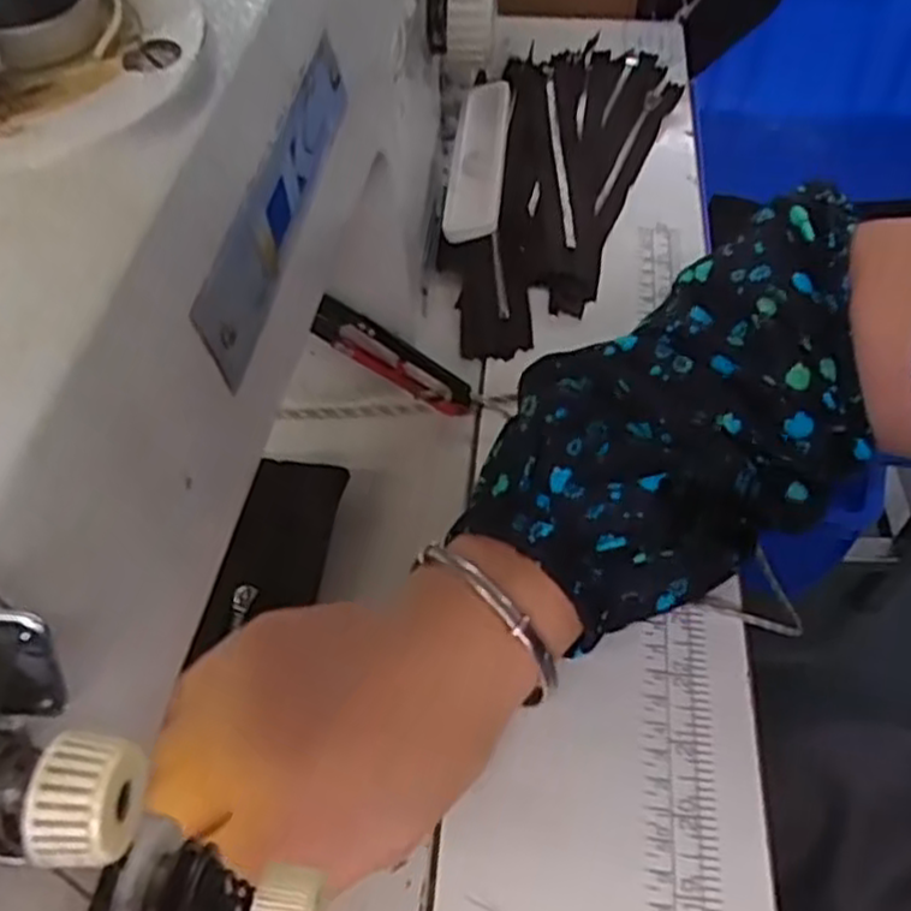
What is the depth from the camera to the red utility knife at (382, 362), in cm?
37.5
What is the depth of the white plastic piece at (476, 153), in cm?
40.5
